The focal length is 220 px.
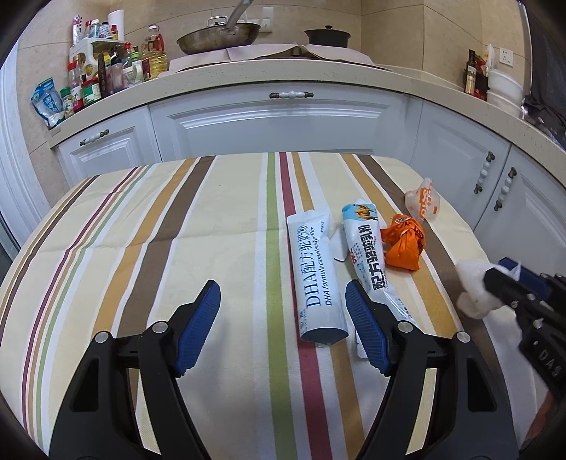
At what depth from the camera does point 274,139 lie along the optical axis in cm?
58.7

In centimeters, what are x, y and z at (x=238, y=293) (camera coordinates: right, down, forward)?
(-3.5, 5.1, 16.3)

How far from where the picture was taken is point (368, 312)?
3.43 inches

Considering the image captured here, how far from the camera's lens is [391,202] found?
0.256 m

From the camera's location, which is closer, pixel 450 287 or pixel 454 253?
pixel 450 287

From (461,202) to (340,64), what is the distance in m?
0.504

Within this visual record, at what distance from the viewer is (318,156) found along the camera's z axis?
0.361 m

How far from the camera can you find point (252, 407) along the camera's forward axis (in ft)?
0.322

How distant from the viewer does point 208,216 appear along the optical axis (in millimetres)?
238

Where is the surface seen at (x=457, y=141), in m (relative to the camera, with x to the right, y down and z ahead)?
(0.477, -0.241, 0.421)

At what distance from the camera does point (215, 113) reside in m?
0.506

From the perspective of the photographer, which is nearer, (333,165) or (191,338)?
(191,338)

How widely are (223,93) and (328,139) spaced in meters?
0.336

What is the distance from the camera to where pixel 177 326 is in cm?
7.6

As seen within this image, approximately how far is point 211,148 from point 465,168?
712 millimetres

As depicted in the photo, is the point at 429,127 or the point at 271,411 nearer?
the point at 271,411

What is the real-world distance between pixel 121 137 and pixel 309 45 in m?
0.702

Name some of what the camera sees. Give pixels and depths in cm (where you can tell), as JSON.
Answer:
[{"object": "pan", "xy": [218, 35]}, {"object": "table", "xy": [142, 226], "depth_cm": 22.5}, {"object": "clear orange-printed bag", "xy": [423, 200]}, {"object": "tissue ball", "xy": [472, 290]}, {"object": "orange wrapper", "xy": [403, 242], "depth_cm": 15.8}, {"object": "white milk-powder sachet", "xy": [317, 280], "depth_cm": 13.8}]
